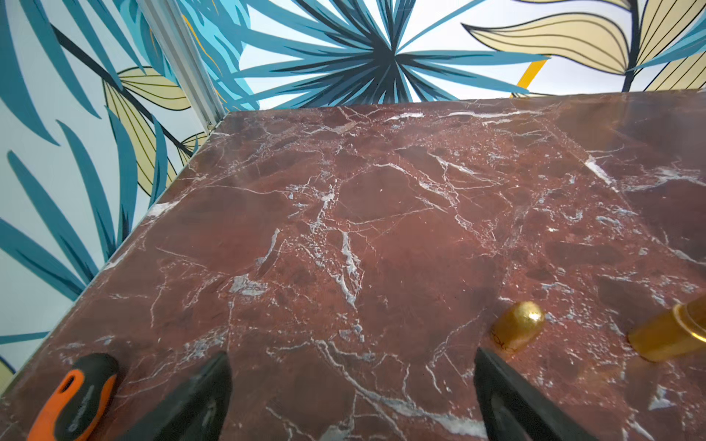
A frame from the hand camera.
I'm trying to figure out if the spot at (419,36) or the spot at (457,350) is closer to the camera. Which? The spot at (457,350).
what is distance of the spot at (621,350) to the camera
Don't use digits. One hundred forty-nine millimetres.
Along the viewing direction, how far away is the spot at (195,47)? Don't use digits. Three hundred eighty millimetres.
